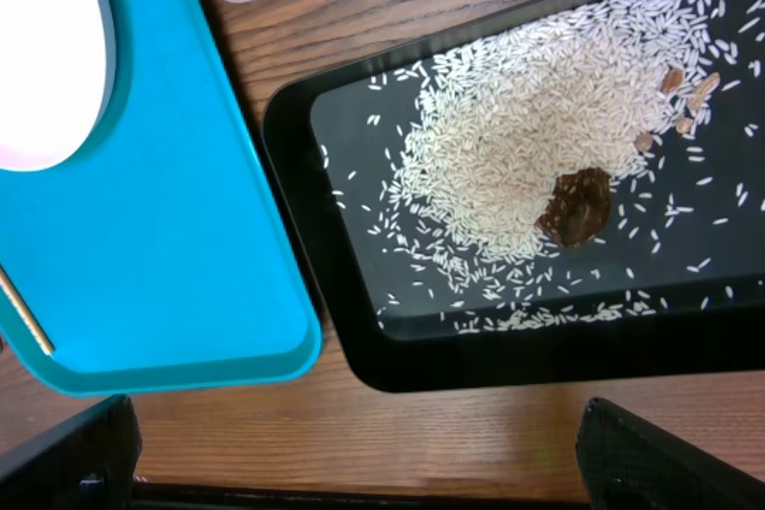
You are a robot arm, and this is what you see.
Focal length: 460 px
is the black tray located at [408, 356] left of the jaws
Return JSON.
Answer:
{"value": false}
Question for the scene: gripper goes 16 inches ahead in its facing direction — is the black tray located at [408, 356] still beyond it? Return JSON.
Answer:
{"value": false}
